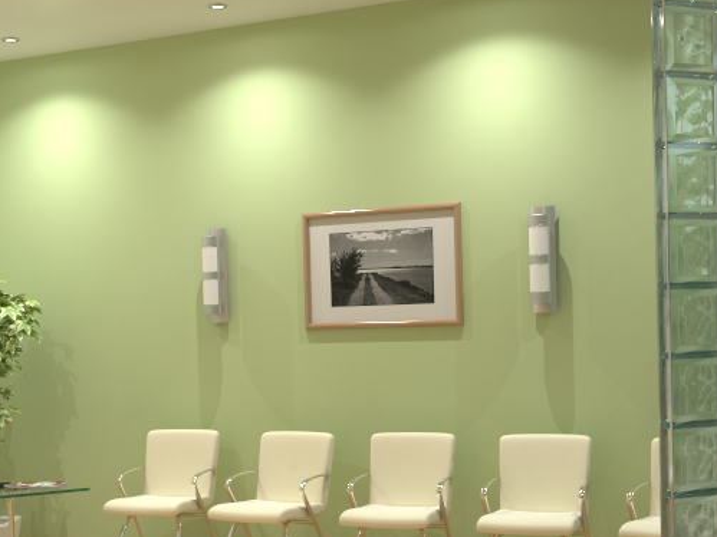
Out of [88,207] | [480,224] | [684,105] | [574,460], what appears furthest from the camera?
[88,207]

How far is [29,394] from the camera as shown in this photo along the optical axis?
8508 mm

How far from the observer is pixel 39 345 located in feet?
27.8

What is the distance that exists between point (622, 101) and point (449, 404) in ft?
6.26

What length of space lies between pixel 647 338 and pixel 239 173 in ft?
8.76

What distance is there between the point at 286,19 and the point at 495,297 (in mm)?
2124

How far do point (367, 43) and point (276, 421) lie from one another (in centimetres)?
231

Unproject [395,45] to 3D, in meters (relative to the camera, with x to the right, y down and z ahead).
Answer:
(0.21, -1.28, 7.47)

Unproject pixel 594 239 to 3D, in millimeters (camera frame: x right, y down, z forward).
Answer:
(1265, -153, 6966)

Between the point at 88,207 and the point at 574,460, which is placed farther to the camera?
the point at 88,207

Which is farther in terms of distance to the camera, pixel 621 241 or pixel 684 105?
pixel 621 241

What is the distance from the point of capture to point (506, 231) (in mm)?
7170

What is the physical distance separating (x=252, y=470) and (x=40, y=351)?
177 centimetres

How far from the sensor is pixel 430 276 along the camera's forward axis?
24.1ft

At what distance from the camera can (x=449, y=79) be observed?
733 cm

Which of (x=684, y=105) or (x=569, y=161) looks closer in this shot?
(x=684, y=105)

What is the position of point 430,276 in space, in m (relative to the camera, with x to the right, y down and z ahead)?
(0.41, 0.05, 7.34)

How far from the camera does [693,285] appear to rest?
146 inches

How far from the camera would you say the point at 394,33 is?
24.5 feet

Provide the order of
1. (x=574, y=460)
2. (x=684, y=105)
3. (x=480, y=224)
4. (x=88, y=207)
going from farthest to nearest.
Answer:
1. (x=88, y=207)
2. (x=480, y=224)
3. (x=574, y=460)
4. (x=684, y=105)

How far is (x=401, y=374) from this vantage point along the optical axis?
740cm

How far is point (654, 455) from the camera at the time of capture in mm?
6581

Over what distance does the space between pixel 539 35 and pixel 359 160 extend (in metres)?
1.24
